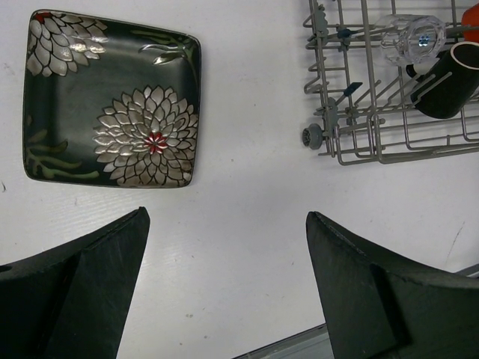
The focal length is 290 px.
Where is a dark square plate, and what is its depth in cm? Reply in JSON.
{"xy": [112, 97], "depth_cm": 35.7}
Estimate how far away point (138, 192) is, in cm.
37.8
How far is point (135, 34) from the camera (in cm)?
34.9
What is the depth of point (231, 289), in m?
0.417
